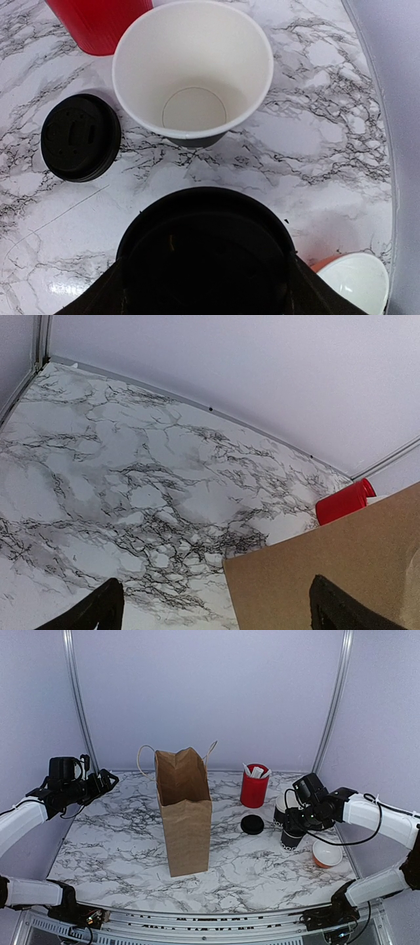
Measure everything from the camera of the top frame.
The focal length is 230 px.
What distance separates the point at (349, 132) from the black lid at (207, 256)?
9.0 inches
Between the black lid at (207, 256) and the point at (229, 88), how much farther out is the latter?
4.1 inches
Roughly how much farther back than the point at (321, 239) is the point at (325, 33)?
1.6 inches
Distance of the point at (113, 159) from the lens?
8.1 inches
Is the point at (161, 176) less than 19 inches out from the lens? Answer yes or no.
Yes
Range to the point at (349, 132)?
8.8 inches
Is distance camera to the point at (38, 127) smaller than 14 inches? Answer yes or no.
Yes
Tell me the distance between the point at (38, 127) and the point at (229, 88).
8.5 inches
